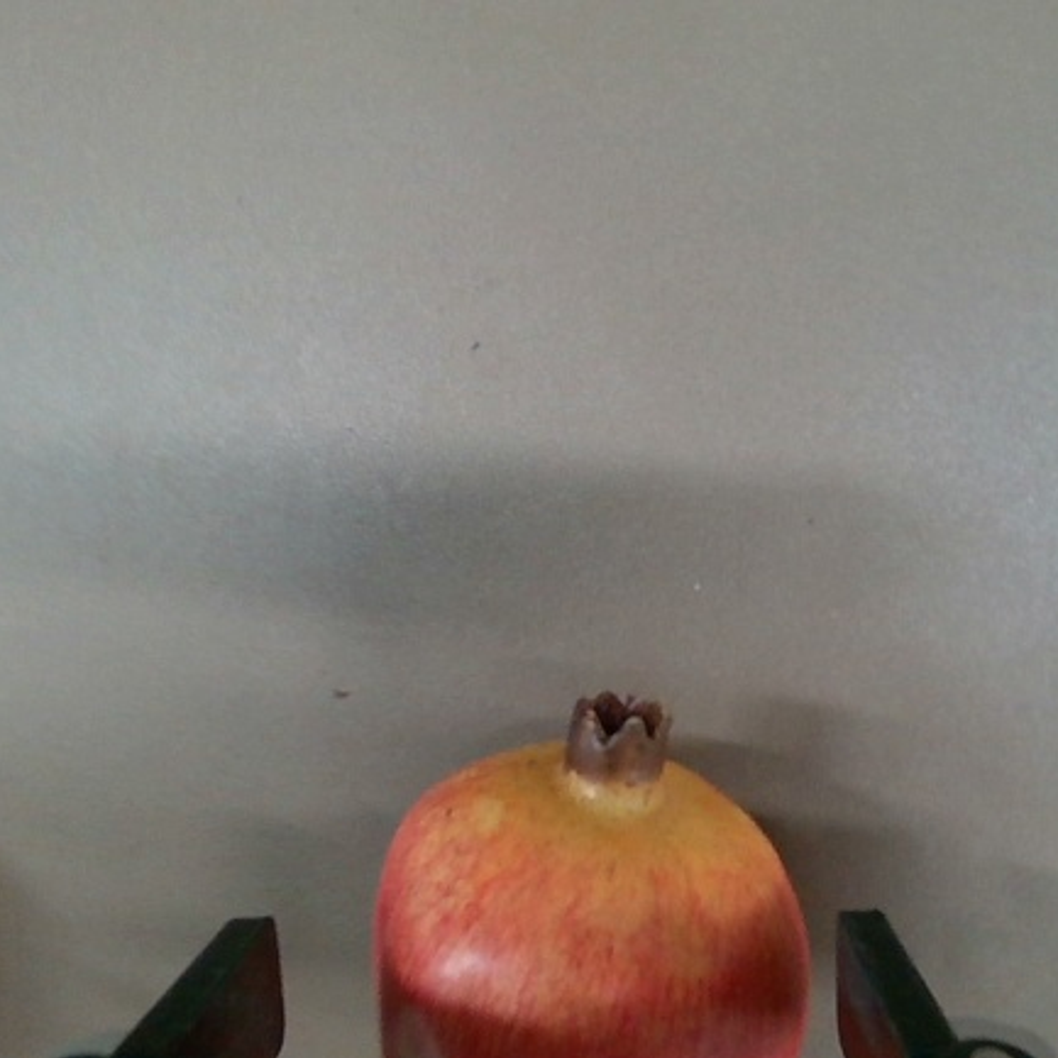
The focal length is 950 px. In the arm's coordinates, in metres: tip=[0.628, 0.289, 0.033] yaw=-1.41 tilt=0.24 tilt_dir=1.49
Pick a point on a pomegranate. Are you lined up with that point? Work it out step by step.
Pomegranate: pixel (590, 978)
Spot straight below the gripper: (559, 934)
Offset right in the picture ≈ 0.013 m
Offset up in the picture ≈ 0.008 m (measured in the arm's xy plane; from this camera angle, the point appears below the landing spot)
Picture right, in the arm's axes = (cos(yaw), sin(yaw)) = (cos(-1.41), sin(-1.41)) = (0.160, -0.987)
Picture up, in the arm's axes = (-sin(yaw), cos(yaw)) = (0.987, 0.160)
Move = offset right · picture right + offset up · picture up = 0.013 · (0.160, -0.987) + 0.008 · (0.987, 0.160) = (0.010, -0.012) m
New position = tip + move = (0.628, 0.289) + (0.010, -0.012) = (0.638, 0.277) m
Length of the move = √(0.010² + (-0.012)²) = 0.016 m
Lined up (within 0.02 m)? 0.016 < 0.02, so yes
